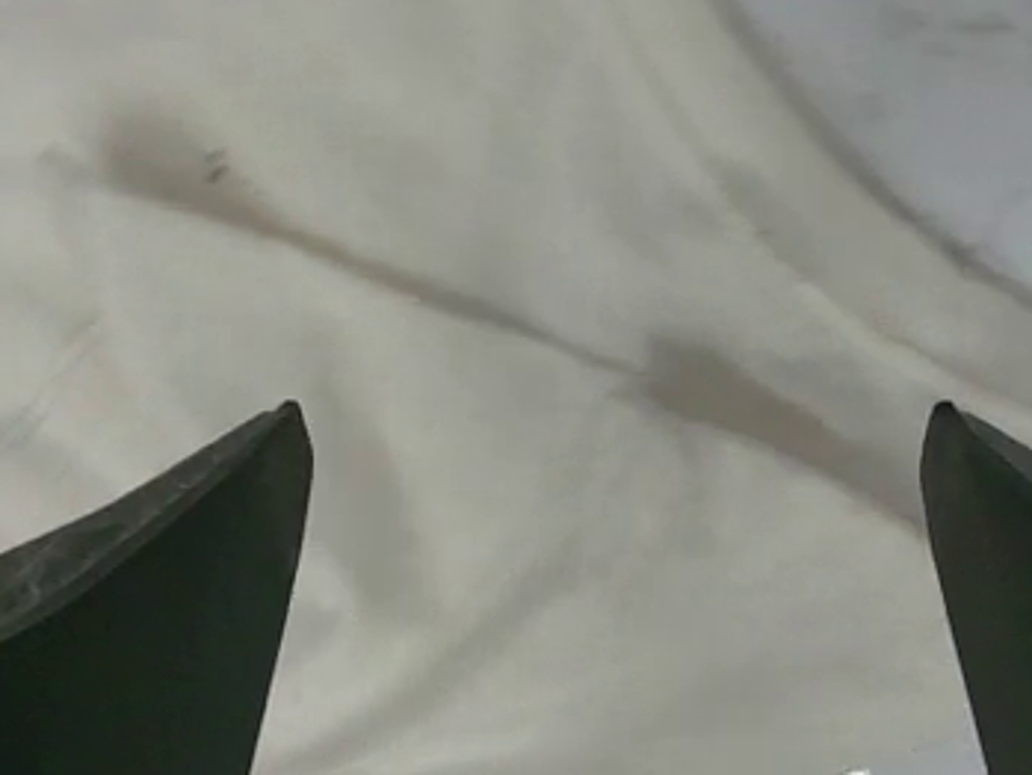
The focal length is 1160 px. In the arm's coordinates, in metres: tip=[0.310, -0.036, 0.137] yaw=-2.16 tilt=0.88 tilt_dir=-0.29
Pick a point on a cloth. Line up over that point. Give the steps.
Cloth: pixel (170, 72)
Spot straight below the gripper: (791, 353)
Gap right in the image: about -0.163 m
Gap up in the image: about 0.070 m
Image right, in the arm's axes = (cos(yaw), sin(yaw)) = (cos(-2.16), sin(-2.16)) = (-0.556, -0.831)
Image up, in the arm's axes = (-sin(yaw), cos(yaw)) = (0.831, -0.556)
Move = gap right * image right + gap up * image up = -0.163 * (-0.556, -0.831) + 0.070 * (0.831, -0.556) = (0.149, 0.097) m
Target = tip + move = (0.310, -0.036) + (0.149, 0.097) = (0.459, 0.061) m
Length of the move = sqrt(0.149^2 + 0.097^2) = 0.178 m
Lined up before moving (within 0.02 m)? 0.178 >= 0.02, so no
